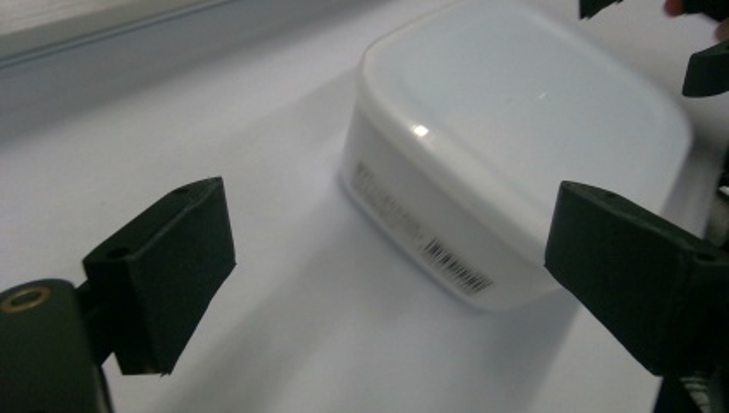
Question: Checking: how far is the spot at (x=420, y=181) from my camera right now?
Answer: About 13.3 cm.

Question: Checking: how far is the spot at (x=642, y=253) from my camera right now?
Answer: About 7.0 cm.

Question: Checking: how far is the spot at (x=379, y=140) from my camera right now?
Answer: About 13.2 cm.

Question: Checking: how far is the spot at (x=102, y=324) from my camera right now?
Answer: About 6.4 cm.

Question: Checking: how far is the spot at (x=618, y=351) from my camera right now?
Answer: About 16.7 cm.

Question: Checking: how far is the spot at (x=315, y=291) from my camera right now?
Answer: About 14.8 cm.

